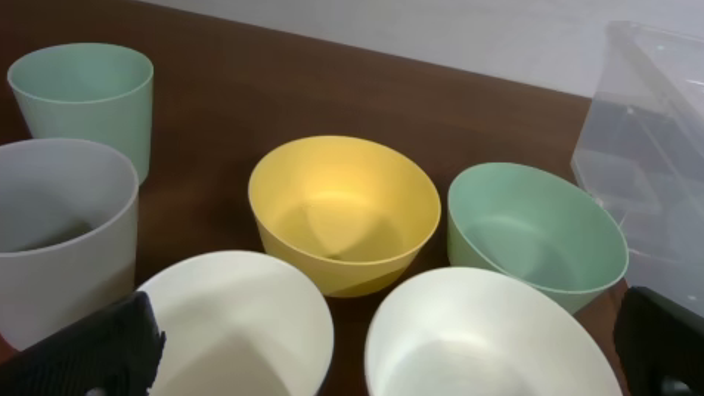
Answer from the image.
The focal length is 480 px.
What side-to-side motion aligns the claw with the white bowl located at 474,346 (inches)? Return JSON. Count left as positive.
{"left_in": -1.8}
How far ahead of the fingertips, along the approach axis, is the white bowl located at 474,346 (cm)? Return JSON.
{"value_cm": 12.3}
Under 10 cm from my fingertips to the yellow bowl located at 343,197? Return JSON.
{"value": false}
